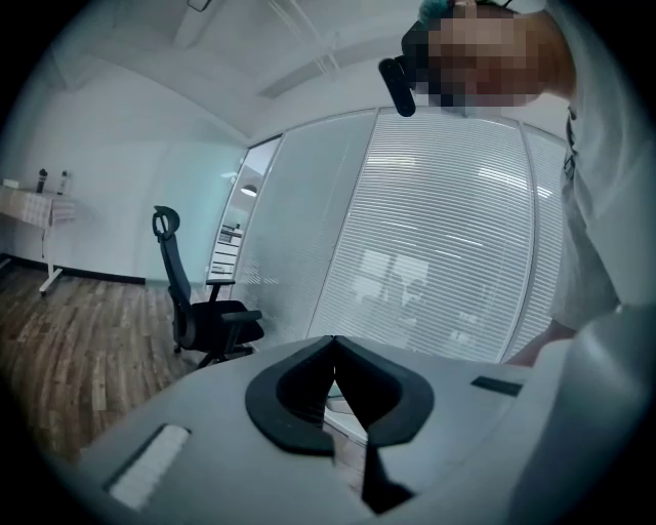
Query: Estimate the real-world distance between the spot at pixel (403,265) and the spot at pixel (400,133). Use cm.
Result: My estimate is 93.5 centimetres.
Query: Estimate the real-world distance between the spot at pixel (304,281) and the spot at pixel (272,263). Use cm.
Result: My estimate is 39.8 centimetres.
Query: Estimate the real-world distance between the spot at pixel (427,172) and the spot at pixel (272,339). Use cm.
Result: My estimate is 165.7 centimetres.
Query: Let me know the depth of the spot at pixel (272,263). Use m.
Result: 1.286 metres or so.
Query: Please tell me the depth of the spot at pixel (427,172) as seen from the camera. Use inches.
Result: It's roughly 29.7 inches from the lens.
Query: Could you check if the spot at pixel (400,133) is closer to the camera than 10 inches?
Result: No
